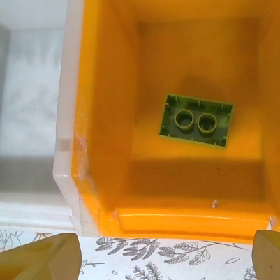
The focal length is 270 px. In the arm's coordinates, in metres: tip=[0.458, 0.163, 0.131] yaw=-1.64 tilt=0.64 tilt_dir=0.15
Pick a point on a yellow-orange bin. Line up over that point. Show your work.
Yellow-orange bin: at (106, 113)
Where the gripper would land: (184, 222)
Offset right in the picture ≈ -0.044 m
Offset up in the picture ≈ 0.065 m
Picture right, in the arm's axes = (cos(yaw), sin(yaw)) = (cos(-1.64), sin(-1.64)) = (-0.069, -0.998)
Picture up, in the arm's axes = (-sin(yaw), cos(yaw)) = (0.998, -0.069)
Move = offset right * picture right + offset up * picture up = -0.044 * (-0.069, -0.998) + 0.065 * (0.998, -0.069) = (0.068, 0.039) m
New position = tip + move = (0.458, 0.163) + (0.068, 0.039) = (0.526, 0.202) m
Length of the move = sqrt(0.068^2 + 0.039^2) = 0.078 m
Lined up before moving (within 0.02 m)? 0.078 >= 0.02, so no
